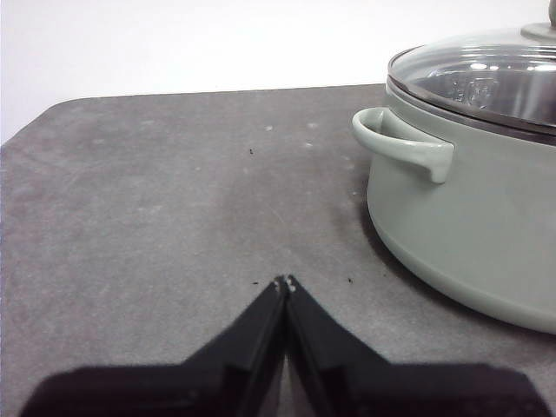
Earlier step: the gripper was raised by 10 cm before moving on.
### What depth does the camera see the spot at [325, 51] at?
0.764 m.

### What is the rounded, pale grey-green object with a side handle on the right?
A pot with a glass lid

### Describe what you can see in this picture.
A pale grey-green pot with a glass lid sits on the right of a grey, speckled surface, with dark gripper fingers at the bottom and a white background behind.

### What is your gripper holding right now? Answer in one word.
Nothing

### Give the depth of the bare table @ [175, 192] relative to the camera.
0.438 m.

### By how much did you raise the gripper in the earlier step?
I raised the gripper by 10 cm.

